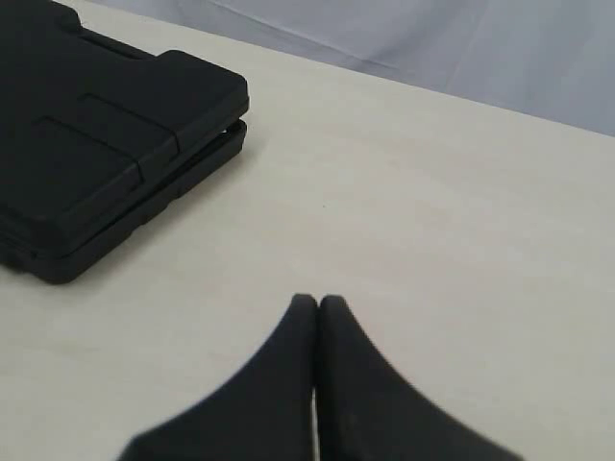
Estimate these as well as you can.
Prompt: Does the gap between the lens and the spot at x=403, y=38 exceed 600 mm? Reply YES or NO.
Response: YES

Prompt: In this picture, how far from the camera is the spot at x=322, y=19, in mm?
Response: Depth: 974 mm.

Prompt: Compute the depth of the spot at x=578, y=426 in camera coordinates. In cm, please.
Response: I'd estimate 28.6 cm.

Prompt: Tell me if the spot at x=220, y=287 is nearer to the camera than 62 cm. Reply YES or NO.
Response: YES

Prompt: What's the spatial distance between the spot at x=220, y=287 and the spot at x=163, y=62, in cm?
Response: It comes to 21.9 cm.

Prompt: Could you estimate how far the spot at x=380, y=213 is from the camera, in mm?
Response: That's 405 mm.

